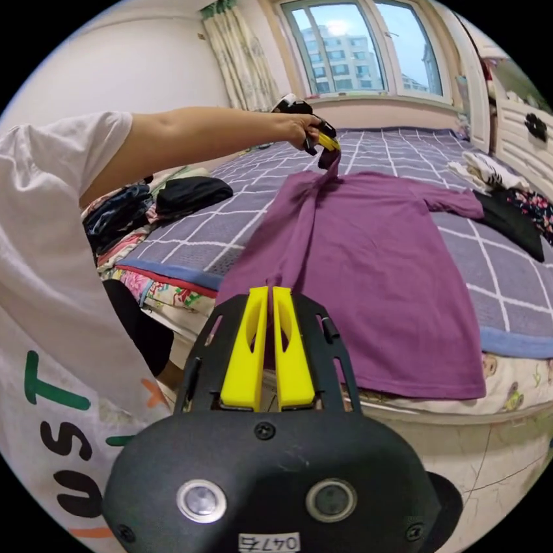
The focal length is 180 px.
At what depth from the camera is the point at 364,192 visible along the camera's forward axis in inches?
18.21

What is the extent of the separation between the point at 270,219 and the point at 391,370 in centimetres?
38.9

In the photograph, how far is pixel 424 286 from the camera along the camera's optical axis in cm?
21.6

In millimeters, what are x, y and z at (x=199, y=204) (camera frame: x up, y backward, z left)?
(294, -677, 308)

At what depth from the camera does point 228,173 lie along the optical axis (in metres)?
1.090

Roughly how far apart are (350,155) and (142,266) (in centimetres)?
104.9

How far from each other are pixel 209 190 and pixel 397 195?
2.166ft

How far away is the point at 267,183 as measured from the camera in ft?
2.237

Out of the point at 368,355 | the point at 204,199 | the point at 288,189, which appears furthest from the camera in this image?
the point at 204,199

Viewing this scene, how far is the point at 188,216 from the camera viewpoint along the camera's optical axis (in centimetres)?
67.1

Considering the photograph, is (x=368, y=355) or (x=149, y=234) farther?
(x=149, y=234)

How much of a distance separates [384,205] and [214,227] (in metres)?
0.460

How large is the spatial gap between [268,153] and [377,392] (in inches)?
65.11

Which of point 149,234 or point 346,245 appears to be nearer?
point 346,245

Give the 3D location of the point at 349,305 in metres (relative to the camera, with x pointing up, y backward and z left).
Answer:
(-0.037, -0.232, -0.098)

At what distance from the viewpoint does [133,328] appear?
1.297ft

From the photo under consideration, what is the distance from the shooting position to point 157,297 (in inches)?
15.05

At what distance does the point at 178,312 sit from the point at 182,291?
4.5cm

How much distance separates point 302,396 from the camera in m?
0.057

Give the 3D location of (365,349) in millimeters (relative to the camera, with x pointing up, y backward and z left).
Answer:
(-84, -191, -106)

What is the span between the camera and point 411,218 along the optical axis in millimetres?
330

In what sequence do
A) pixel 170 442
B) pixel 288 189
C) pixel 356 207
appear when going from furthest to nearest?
1. pixel 288 189
2. pixel 356 207
3. pixel 170 442

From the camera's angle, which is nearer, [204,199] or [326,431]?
[326,431]
